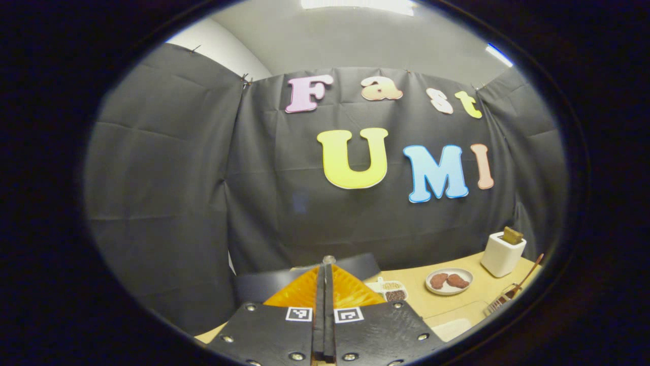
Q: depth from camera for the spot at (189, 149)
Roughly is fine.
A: ~61 cm
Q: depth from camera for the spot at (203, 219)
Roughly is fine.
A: ~66 cm
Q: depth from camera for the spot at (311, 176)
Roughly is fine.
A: ~81 cm
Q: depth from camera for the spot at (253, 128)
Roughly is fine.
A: ~91 cm
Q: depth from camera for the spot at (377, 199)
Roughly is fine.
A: ~75 cm
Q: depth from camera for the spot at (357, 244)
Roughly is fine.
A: ~73 cm
